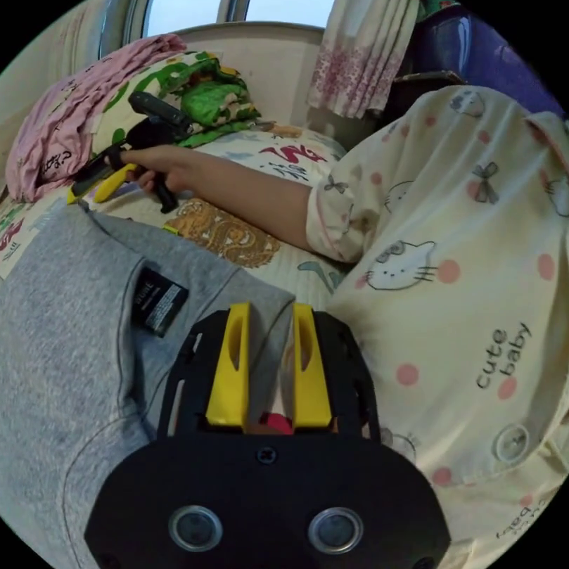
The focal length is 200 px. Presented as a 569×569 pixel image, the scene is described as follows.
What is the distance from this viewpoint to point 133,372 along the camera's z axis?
0.442 ft

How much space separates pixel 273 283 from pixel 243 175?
175 mm

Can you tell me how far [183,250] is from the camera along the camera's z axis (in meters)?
0.24

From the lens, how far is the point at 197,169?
0.27 m

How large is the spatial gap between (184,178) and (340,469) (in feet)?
1.22

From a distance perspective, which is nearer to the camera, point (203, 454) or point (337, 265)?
point (203, 454)

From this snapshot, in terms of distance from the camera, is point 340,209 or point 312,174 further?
point 312,174

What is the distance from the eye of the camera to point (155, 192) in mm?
285

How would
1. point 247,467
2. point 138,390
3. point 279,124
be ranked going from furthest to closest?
1. point 279,124
2. point 138,390
3. point 247,467

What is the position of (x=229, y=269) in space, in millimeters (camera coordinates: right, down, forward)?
(-66, -19, 235)

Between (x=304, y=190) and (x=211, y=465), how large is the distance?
1.041 feet

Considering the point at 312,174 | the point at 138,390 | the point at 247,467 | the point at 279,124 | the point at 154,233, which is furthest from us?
the point at 279,124

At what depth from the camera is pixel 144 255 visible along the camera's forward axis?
0.747 ft

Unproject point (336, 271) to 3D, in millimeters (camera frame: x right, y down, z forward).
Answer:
(81, -21, 305)

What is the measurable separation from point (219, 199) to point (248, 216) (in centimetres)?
5.7

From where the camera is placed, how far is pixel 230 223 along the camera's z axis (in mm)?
304

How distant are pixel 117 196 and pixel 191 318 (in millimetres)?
373

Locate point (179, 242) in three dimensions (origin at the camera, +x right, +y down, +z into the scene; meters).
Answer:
(-0.140, -0.059, 0.242)

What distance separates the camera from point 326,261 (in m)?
0.31

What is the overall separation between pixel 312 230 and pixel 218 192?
0.521ft

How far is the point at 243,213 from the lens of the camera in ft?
0.99

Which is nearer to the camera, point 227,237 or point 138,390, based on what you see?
point 138,390

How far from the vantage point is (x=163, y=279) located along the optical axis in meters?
0.21
